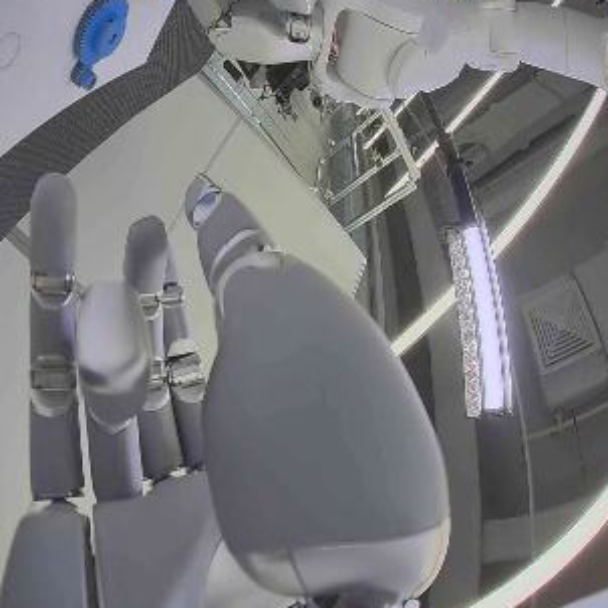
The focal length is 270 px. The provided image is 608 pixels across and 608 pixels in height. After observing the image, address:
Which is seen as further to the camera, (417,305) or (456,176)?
(417,305)

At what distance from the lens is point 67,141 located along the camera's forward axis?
243 millimetres

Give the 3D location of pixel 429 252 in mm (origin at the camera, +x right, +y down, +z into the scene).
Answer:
(1338, -422, 2780)

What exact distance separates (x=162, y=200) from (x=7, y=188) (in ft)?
3.41

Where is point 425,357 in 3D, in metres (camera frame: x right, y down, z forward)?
(1.179, 0.394, 2.534)

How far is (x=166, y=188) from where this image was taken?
111.8 cm

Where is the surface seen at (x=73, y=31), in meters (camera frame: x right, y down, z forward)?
(-0.171, -0.186, 0.124)

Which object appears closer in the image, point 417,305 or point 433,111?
point 433,111

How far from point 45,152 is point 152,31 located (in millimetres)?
190

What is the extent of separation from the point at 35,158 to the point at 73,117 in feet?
0.21

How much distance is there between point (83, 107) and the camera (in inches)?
9.13

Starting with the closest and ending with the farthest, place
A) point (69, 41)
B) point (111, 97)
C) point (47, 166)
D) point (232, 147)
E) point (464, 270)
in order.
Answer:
point (69, 41)
point (47, 166)
point (111, 97)
point (464, 270)
point (232, 147)

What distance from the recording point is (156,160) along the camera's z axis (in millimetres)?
1045

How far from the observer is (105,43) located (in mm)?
155

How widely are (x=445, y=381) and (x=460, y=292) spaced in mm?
1956

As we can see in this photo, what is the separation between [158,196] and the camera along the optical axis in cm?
108.0

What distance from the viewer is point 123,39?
20.6 cm

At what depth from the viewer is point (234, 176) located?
1333 mm

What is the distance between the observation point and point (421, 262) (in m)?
2.80

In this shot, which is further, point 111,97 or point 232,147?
point 232,147

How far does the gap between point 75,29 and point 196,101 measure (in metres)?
1.27

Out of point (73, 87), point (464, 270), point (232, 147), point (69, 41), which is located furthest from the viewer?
point (232, 147)

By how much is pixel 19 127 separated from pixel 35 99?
2.6cm
